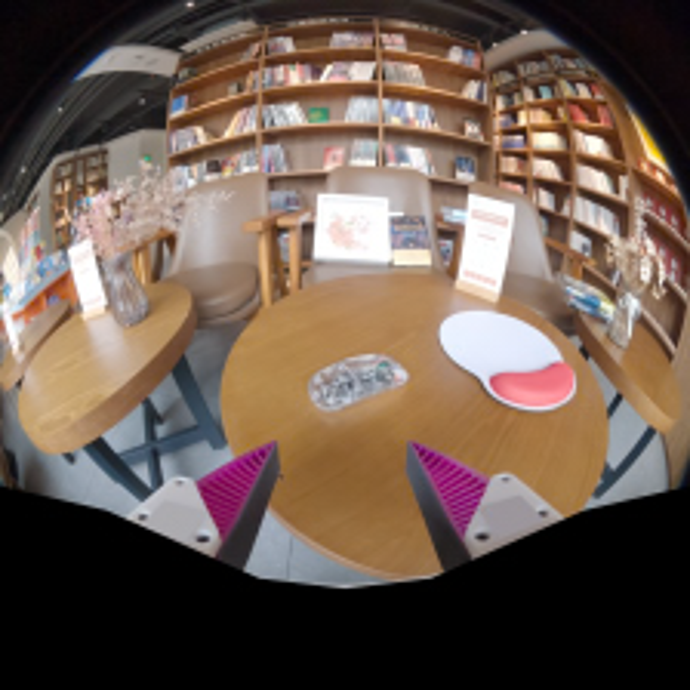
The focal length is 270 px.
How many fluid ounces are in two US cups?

16 fluid ounces

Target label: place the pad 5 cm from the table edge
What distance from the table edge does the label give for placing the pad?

The label gives 5 cm.

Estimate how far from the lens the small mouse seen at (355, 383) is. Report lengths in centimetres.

Roughly 29.3 cm from the viewpoint.

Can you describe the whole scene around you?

A round wooden table stands in front of me, holding a clear mouse-like object, a white pad with a pinkish-red cushion, and some display cards. Brown chairs and smaller side tables with dried flowers in vases are around it. Tall wooden shelves full of books line the background, and my two gripper fingers show at the bottom.

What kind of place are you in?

It looks like a bookshop or library seating area with tall wooden bookshelves.

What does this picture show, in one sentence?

It shows a gripper's view of a wooden table with a few items on it, set among chairs and bookshelves.

